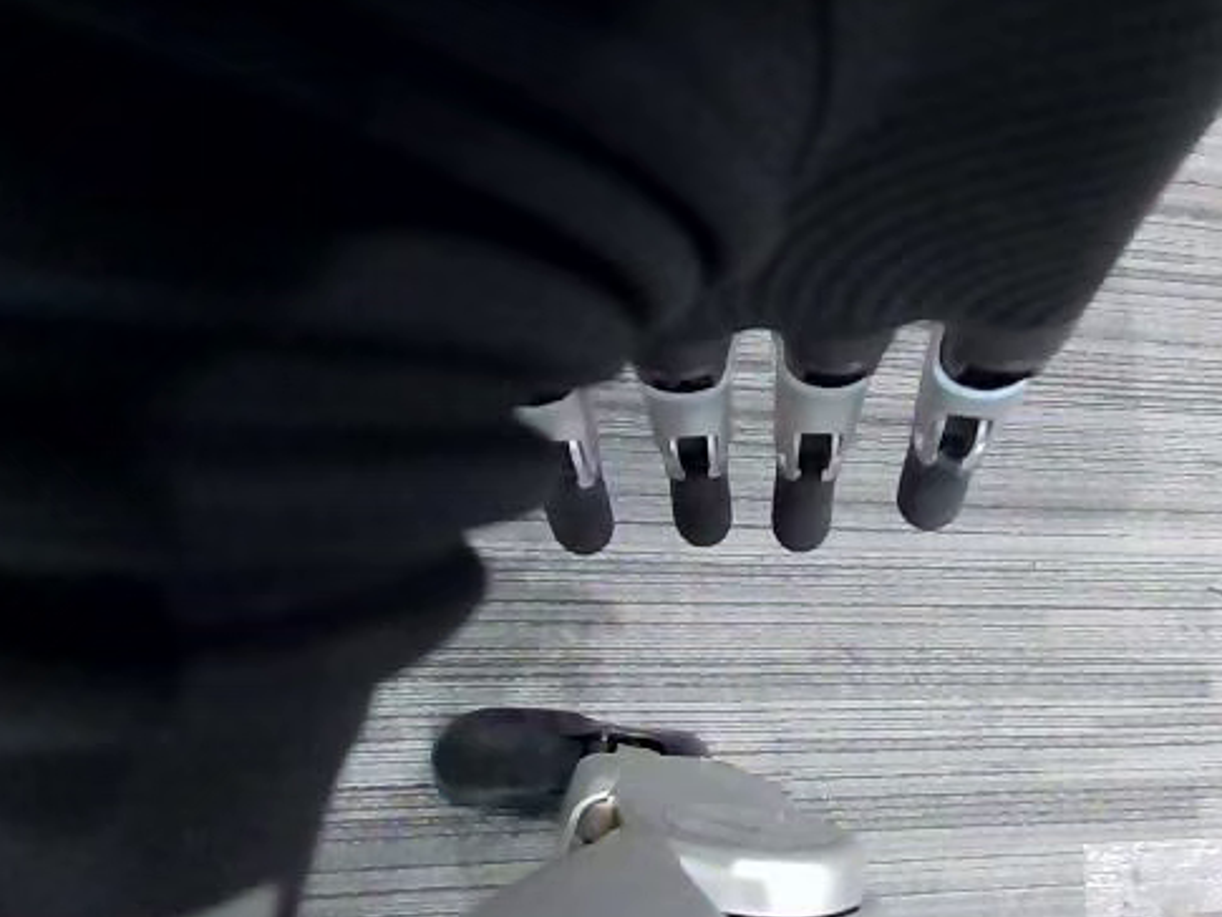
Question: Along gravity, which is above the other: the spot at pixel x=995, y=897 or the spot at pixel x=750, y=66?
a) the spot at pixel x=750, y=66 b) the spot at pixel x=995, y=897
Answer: a

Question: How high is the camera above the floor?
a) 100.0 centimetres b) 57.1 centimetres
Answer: b

